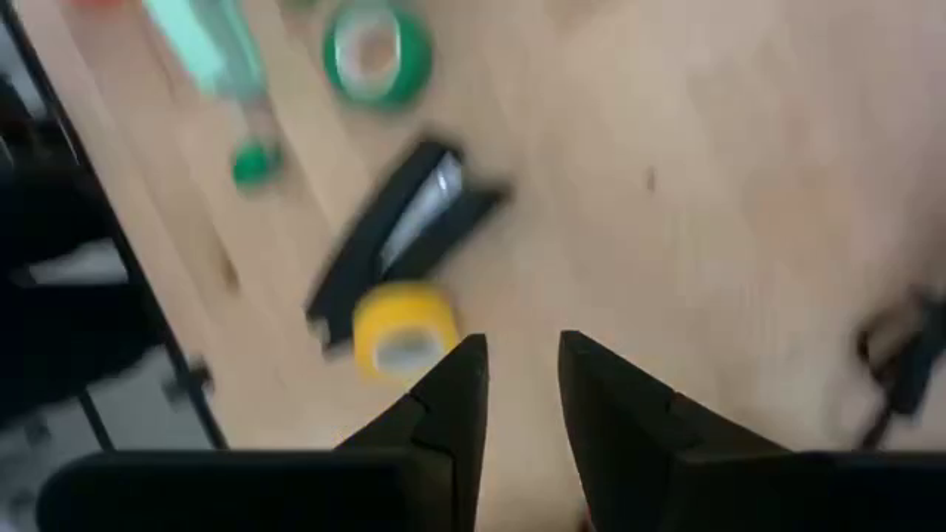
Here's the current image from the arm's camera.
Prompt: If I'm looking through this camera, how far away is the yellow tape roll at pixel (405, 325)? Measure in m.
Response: It's about 0.265 m away.

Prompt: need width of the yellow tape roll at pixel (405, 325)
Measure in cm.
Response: Around 5.9 cm across.

